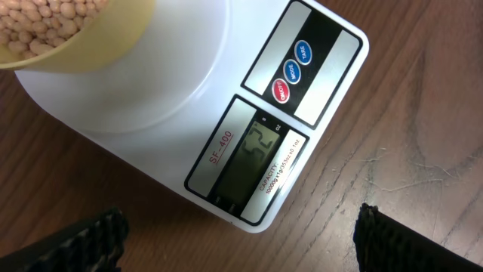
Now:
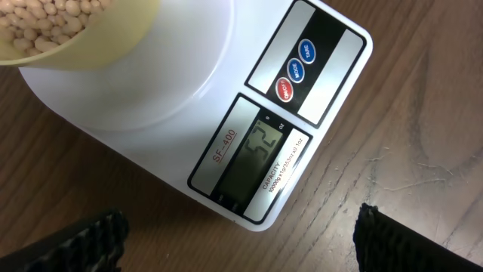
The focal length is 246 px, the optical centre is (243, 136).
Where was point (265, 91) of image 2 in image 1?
[261, 93]
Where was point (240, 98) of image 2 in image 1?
[236, 100]
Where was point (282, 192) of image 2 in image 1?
[279, 193]
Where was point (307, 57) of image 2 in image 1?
[303, 58]
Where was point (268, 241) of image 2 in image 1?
[265, 242]
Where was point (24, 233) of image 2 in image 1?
[21, 235]
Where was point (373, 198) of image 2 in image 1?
[370, 198]
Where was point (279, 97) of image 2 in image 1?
[276, 98]
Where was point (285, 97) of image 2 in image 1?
[282, 99]
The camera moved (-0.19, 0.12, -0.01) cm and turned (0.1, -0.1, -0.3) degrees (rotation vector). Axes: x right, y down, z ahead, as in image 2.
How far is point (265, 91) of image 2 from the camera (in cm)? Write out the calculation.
Match in image 1: (261, 93)
Lens distortion: small
Without the rotation = (261, 93) rotated by (-0.1, 0.1, 0.3) degrees = (262, 94)
Shift in x = 262 - 265 = -3 px, too small to triangulate
Estimated depth ~ 15.7 cm
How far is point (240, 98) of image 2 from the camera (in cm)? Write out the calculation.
Match in image 1: (236, 100)
Lens distortion: small
Without the rotation = (236, 100) rotated by (-0.1, 0.1, 0.3) degrees = (237, 100)
Shift in x = 237 - 240 = -3 px, too small to triangulate
Estimated depth ~ 15.6 cm
